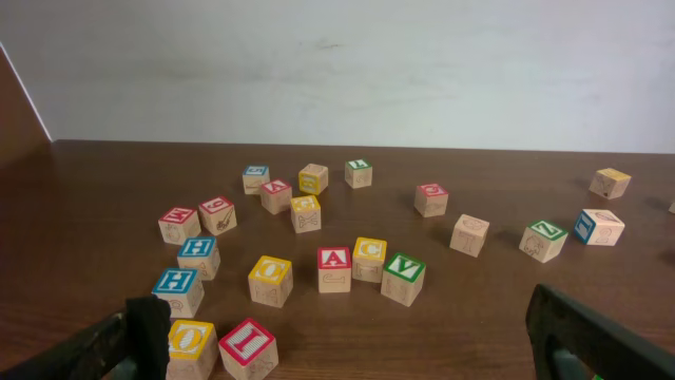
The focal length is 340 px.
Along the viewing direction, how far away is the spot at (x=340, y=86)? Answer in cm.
Estimated at 57.1cm.
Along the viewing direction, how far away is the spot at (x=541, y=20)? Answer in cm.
Estimated at 51.3cm.
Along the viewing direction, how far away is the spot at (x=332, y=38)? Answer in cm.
Estimated at 53.5cm.
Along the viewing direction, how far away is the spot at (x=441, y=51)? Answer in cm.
Estimated at 53.9cm.
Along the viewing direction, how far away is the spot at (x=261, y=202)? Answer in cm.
Estimated at 45.8cm.
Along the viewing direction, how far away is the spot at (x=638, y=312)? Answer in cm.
Estimated at 30.7cm.
